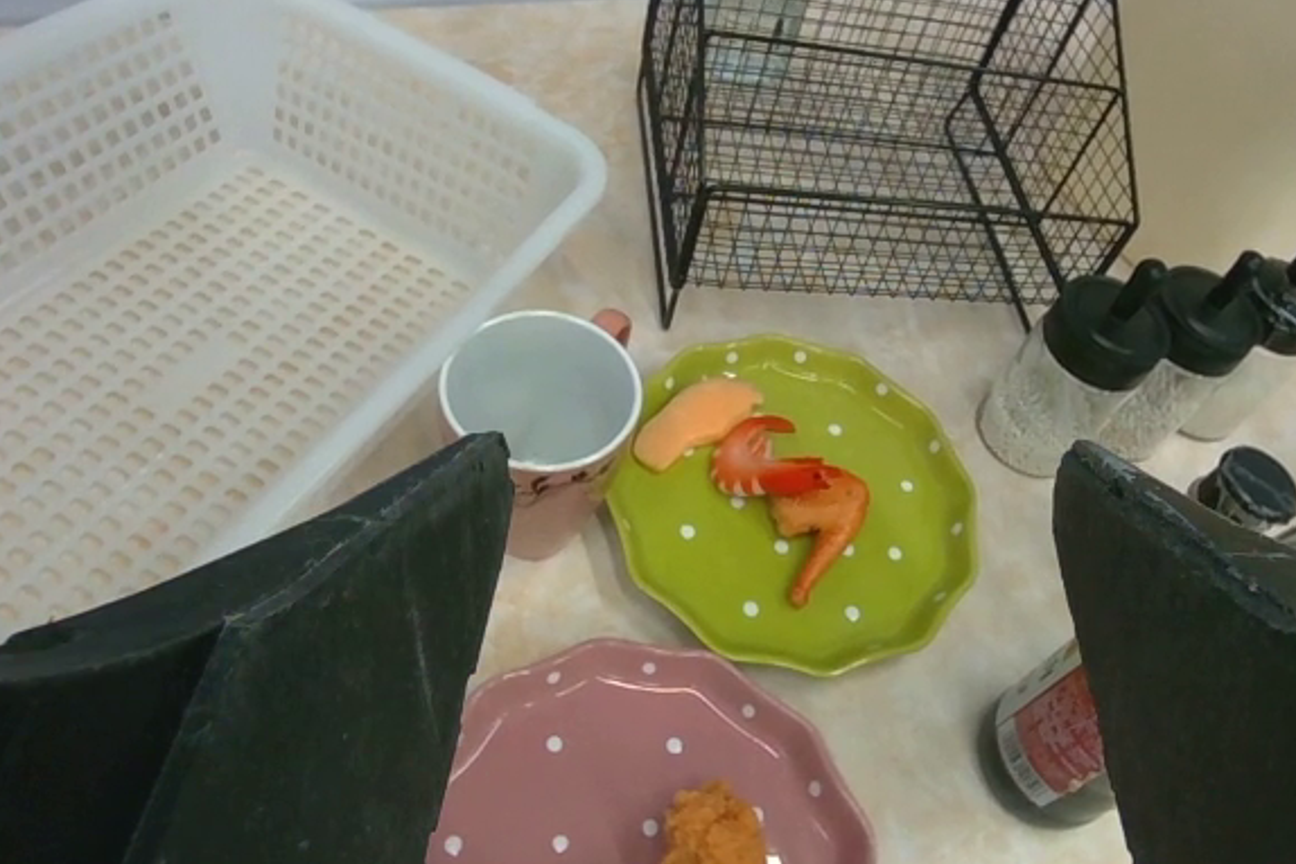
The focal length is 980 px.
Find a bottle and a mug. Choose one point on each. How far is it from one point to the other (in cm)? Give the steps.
Bottle: pixel (1091, 350), depth ≈ 49.4 cm
Mug: pixel (540, 382), depth ≈ 44.5 cm
Offset across the image ≈ 26.8 cm
Depth offset = 49.4 - 44.5 = 4.9 cm
Total distance = √(offset across the image² + depth offset²) = √(26.8² + 4.9²) = 27.2 cm
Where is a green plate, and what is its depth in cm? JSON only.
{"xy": [712, 562], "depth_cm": 47.4}
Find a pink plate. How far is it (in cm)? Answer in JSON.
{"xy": [619, 723], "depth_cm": 41.4}
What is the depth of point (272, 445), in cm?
45.9
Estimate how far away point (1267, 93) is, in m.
0.58
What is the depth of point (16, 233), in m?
0.46
